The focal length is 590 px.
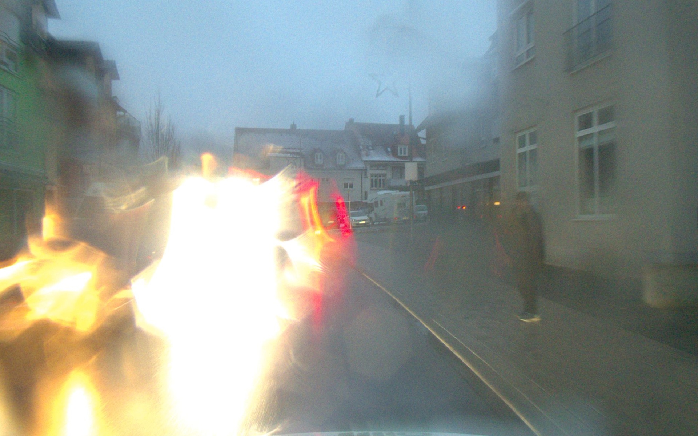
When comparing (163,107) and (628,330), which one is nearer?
(628,330)

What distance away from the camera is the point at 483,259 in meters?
18.4

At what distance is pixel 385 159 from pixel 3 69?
200ft

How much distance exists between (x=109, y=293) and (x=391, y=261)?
1127 cm

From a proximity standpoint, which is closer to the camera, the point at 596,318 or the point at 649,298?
the point at 596,318

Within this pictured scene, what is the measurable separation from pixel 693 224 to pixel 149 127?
88.6 feet

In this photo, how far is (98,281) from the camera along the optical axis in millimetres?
7507

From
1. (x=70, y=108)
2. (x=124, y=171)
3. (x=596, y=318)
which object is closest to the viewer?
(x=596, y=318)

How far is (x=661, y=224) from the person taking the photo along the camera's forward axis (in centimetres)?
1114

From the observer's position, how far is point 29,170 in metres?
21.6

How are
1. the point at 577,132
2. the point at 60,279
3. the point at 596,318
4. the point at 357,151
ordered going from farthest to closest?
1. the point at 357,151
2. the point at 577,132
3. the point at 596,318
4. the point at 60,279

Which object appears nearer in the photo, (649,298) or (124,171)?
(649,298)

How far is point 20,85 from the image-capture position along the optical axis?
20.8 meters

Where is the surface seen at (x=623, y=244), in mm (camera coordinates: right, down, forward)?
(5635, 606, 12302)

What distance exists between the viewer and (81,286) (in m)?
7.36

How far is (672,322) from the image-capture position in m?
7.57

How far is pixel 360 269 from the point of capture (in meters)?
16.7

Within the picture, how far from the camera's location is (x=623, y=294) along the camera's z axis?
9750 mm

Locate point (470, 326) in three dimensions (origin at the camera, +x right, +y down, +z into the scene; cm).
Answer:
(154, 142, 779)

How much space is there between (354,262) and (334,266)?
953 millimetres

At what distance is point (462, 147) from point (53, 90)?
21.4m

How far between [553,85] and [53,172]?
21.5 metres

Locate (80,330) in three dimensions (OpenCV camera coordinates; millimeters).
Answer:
(-3346, 1345, 7160)
